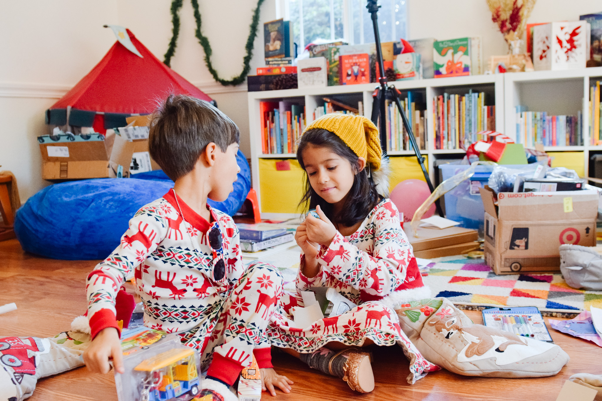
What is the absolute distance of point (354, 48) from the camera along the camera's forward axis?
2.87 m

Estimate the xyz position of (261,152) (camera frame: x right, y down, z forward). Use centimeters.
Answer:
(-26, -32, 319)

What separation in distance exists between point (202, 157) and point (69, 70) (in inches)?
118

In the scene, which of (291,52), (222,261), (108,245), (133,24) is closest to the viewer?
(222,261)

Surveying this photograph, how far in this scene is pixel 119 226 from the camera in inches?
84.0

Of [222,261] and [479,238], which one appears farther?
[479,238]

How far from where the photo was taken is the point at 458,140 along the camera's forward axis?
271cm

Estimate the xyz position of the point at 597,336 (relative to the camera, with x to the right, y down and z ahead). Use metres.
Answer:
(0.71, 0.33, 1.15)

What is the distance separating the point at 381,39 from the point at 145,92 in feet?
5.34

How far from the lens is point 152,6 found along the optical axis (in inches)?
149

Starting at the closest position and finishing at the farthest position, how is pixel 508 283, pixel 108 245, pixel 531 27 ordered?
pixel 508 283 → pixel 108 245 → pixel 531 27

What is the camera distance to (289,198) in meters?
3.07

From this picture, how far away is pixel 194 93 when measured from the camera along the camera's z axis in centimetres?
324

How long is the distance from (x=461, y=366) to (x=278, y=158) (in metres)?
2.30

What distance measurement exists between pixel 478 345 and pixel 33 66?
332 cm

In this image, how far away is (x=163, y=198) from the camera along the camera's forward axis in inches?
37.7

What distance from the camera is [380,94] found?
261cm

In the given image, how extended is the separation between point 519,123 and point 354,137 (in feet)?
5.94

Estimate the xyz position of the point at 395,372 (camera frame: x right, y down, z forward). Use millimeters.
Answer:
(208, 376, 1046)

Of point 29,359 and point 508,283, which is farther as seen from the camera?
point 508,283

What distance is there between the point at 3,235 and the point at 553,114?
3.36 meters

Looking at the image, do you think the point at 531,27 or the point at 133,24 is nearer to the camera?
the point at 531,27

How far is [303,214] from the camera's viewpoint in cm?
250
